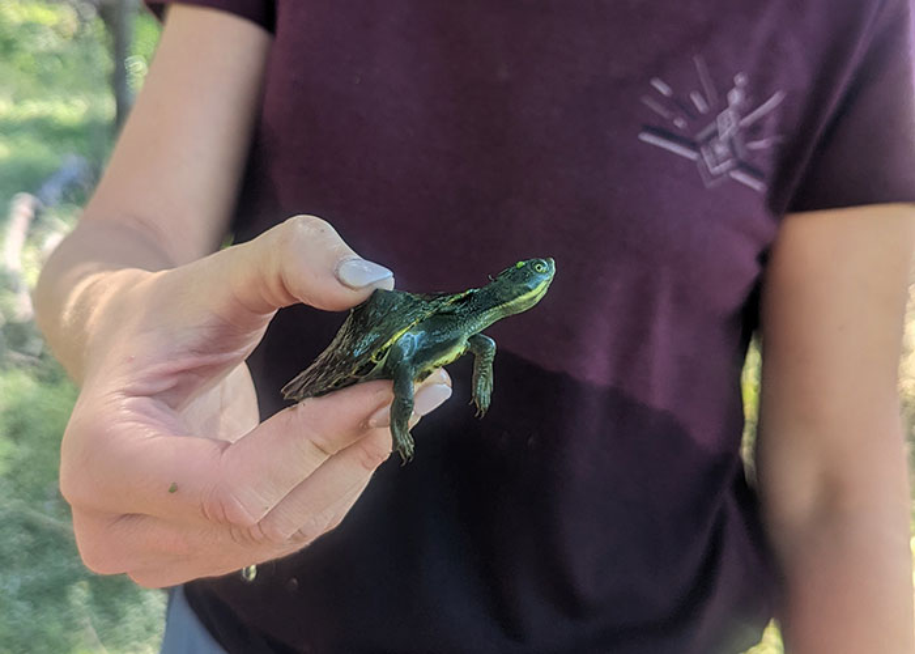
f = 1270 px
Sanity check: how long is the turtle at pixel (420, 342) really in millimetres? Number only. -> 78
